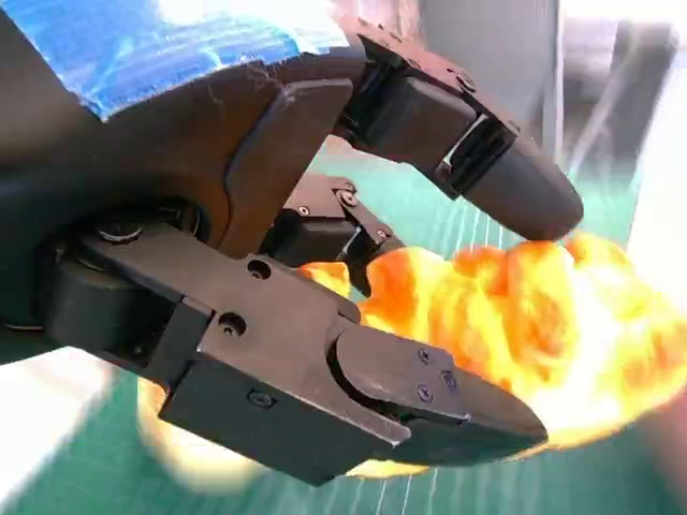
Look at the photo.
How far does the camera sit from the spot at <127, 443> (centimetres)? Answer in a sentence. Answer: From where the picture was taken, the spot at <127, 443> is about 20.0 cm away.
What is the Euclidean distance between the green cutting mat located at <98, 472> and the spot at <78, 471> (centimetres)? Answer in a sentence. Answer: The distance separating the green cutting mat located at <98, 472> and the spot at <78, 471> is roughly 0.9 cm.
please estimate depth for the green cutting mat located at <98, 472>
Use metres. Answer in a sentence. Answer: The green cutting mat located at <98, 472> lies at roughly 0.190 m from the camera.
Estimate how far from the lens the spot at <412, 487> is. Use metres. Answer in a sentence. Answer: The range from the camera to the spot at <412, 487> is 0.173 m.
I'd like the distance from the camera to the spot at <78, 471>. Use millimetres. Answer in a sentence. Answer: The camera is separated from the spot at <78, 471> by 190 mm.
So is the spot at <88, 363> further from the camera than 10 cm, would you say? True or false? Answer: True.
